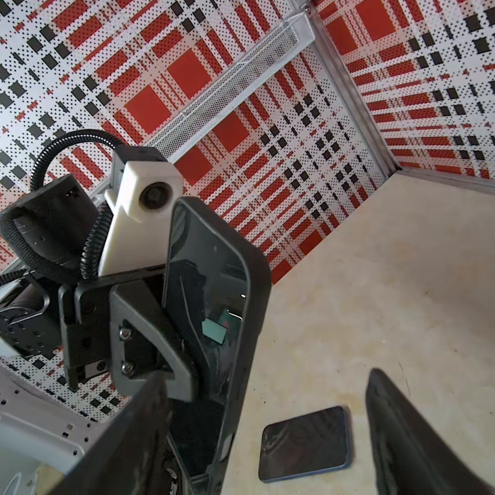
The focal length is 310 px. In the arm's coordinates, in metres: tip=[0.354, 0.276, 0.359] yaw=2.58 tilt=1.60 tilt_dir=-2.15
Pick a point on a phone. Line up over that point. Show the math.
Phone: at (306, 443)
Where the gripper would land: below the image
Gap right in the image: about -0.151 m
Gap up in the image: about 0.198 m
Image right, in the arm's axes = (cos(yaw), sin(yaw)) = (cos(2.58), sin(2.58)) = (-0.846, 0.533)
Image up, in the arm's axes = (-sin(yaw), cos(yaw)) = (-0.533, -0.846)
Move = gap right * image right + gap up * image up = -0.151 * (-0.846, 0.533) + 0.198 * (-0.533, -0.846) = (0.022, -0.248) m
New position = tip + move = (0.354, 0.276) + (0.022, -0.248) = (0.376, 0.028) m
Distance to move = sqrt(0.022^2 + (-0.248)^2) = 0.249 m
Lined up to begin with (within 0.02 m)? 0.249 >= 0.02, so no
